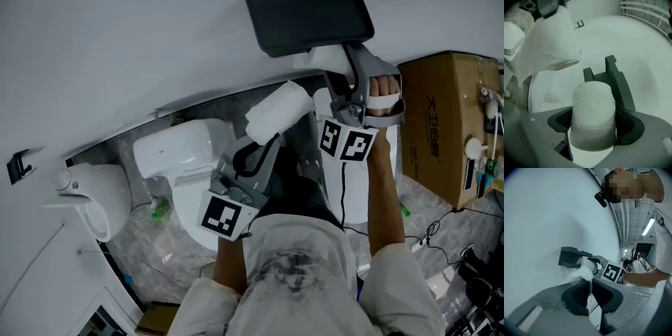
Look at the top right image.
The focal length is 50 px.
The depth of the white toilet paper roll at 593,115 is 2.0 in.
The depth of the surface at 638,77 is 5.6 in.
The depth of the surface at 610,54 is 8.3 in.
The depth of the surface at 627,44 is 7.7 in.
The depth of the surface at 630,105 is 2.5 in.
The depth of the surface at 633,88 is 5.6 in.
